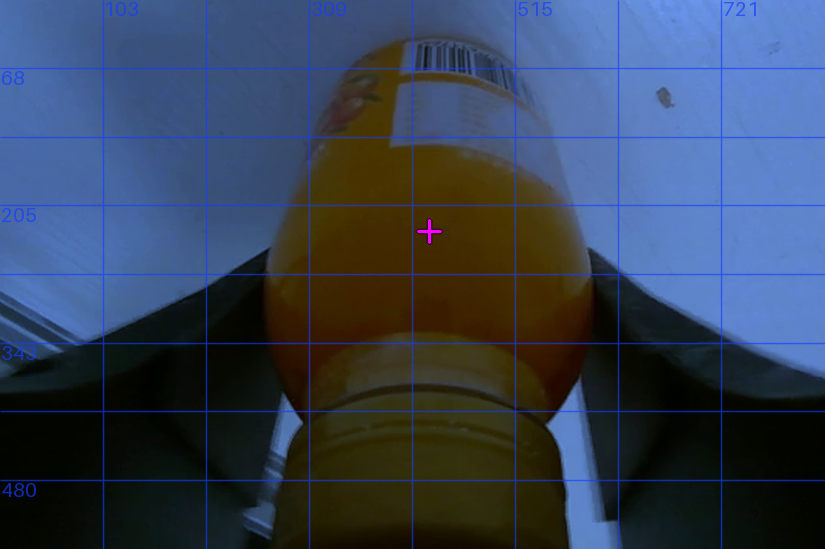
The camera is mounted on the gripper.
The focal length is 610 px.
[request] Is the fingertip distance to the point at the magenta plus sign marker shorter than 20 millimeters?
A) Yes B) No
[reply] B)
